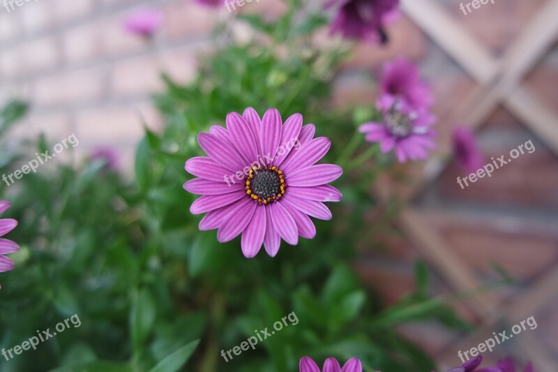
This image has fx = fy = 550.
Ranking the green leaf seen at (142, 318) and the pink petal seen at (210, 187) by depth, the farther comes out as the green leaf.
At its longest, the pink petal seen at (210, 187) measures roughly two centimetres.
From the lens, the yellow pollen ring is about twenty-one centimetres away.
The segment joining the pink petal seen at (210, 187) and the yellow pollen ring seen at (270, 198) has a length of two centimetres.
